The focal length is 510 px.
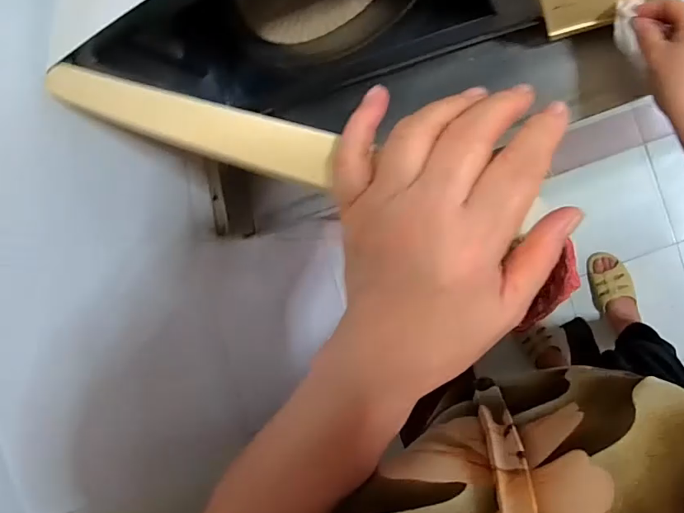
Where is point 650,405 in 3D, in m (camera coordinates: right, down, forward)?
(0.165, 0.093, 0.240)

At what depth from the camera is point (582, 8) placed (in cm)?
37.2

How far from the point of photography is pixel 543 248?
8.58 inches

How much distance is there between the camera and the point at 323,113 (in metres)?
0.592

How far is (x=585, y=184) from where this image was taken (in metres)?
1.571

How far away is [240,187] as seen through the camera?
642 mm

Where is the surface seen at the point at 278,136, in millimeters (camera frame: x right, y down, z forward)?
(-34, -60, 255)

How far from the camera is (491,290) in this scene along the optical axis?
0.204 m

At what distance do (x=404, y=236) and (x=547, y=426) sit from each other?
17.0 centimetres

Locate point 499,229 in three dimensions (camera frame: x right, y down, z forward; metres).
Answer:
(0.061, -0.010, 0.191)

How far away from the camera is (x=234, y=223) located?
630 millimetres

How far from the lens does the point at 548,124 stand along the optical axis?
0.194 metres

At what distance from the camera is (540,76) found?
1.534ft
